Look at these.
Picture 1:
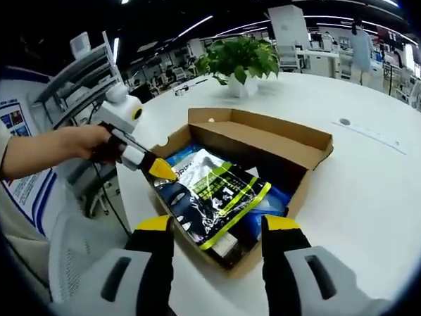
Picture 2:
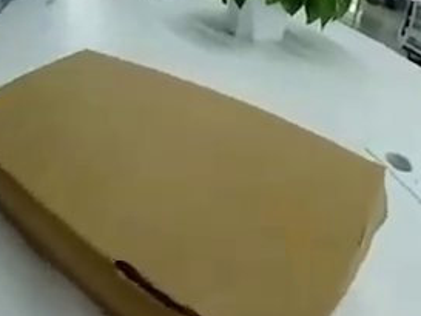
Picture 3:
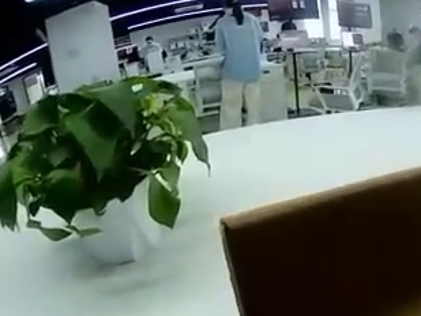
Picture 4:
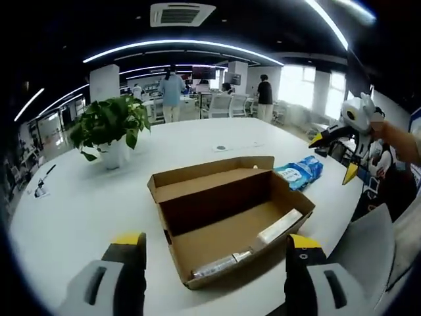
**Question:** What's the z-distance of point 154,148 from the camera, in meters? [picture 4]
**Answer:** 0.619 meters.

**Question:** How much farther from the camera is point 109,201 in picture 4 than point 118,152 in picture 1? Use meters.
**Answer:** 0.120 meters.

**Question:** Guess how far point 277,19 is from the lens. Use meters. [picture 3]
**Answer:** 2.837 meters.

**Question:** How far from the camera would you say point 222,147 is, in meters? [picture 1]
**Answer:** 0.289 meters.

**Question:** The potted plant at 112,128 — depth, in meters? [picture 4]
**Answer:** 0.355 meters.

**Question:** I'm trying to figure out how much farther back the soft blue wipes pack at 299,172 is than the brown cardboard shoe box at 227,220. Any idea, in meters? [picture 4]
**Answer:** 0.116 meters.

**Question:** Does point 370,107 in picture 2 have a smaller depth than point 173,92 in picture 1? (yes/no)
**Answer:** Yes.

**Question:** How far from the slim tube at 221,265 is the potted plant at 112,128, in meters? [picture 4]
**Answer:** 0.501 meters.

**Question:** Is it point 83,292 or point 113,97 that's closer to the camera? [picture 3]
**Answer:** Point 113,97.

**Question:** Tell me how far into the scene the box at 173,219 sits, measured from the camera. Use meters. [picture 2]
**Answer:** 0.140 meters.

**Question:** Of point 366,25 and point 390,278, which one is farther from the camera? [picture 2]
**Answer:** Point 366,25.

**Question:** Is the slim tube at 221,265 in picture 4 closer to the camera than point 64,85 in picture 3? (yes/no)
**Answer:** Yes.

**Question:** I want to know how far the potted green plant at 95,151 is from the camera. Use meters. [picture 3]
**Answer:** 0.301 meters.

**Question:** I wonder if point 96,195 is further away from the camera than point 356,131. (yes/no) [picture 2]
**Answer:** No.

